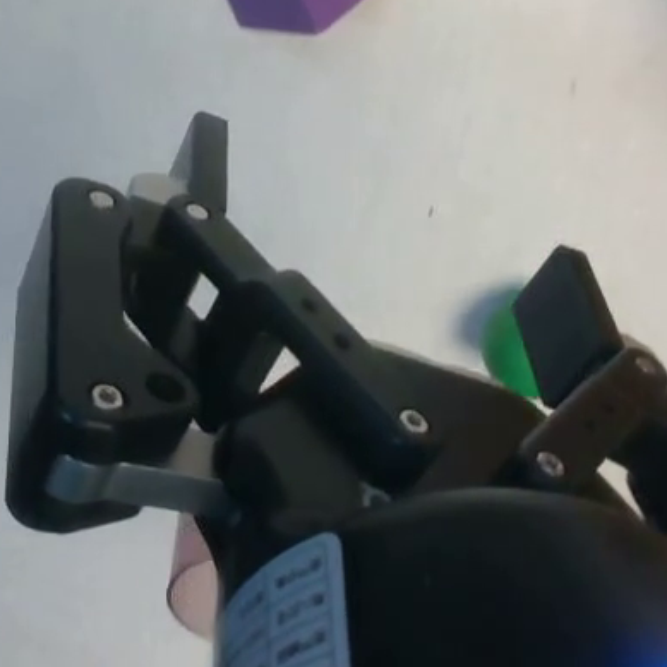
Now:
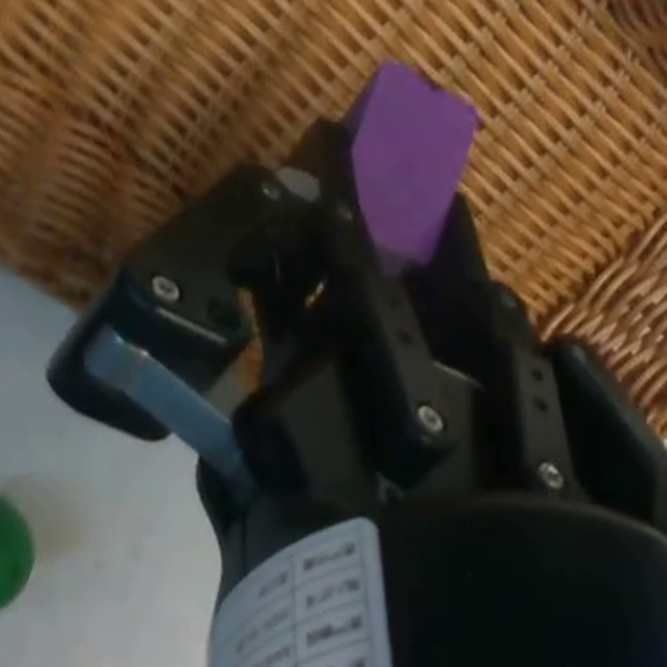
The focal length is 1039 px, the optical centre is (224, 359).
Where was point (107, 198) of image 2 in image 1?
out of view
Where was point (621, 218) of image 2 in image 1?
out of view
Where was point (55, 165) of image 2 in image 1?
out of view
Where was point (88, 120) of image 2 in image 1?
out of view
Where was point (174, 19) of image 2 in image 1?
out of view
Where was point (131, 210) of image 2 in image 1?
out of view
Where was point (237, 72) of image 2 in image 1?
out of view
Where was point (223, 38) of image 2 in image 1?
out of view
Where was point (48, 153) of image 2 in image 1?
out of view
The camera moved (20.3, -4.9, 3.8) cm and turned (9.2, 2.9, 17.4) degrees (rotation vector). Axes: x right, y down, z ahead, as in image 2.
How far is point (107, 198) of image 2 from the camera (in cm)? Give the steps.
Same point in image 1: out of view, so can't triangulate
Depth by eye ≈ 31.9 cm
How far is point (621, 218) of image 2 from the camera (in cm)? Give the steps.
Same point in image 1: out of view, so can't triangulate
Depth by eye ≈ 38.1 cm
